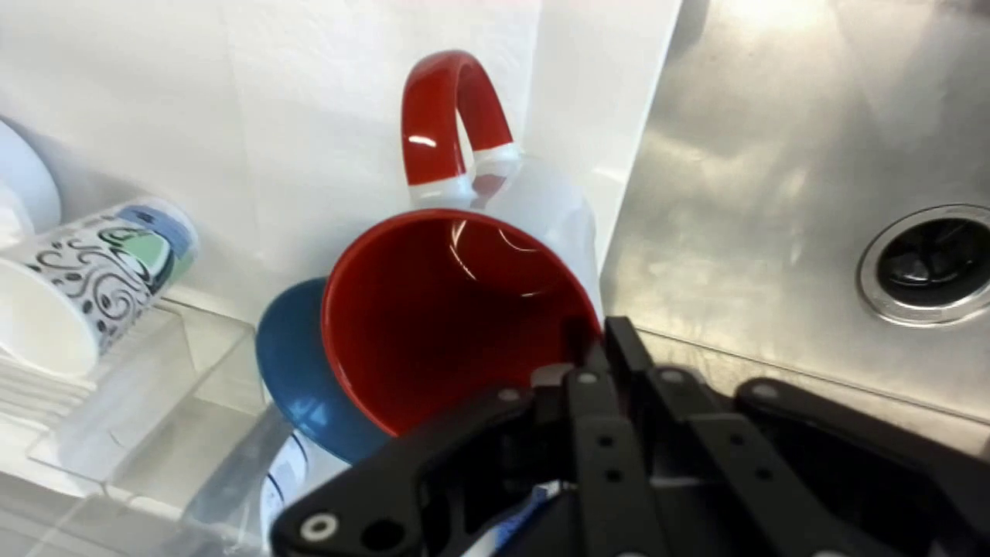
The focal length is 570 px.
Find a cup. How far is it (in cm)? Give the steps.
Position in the image: (87, 273)
Edge pixels: (72, 223), (116, 339)
Span in pixels = √((116 - 72)² + (339 - 223)²) = 124 px
Real span ≈ 8.0 cm
Depth = focal length × real span / span in pixels = 570 × 8.0 / 124 = 36.8 cm
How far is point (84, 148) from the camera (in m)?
0.413
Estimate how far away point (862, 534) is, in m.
0.075
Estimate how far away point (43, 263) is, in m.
0.328
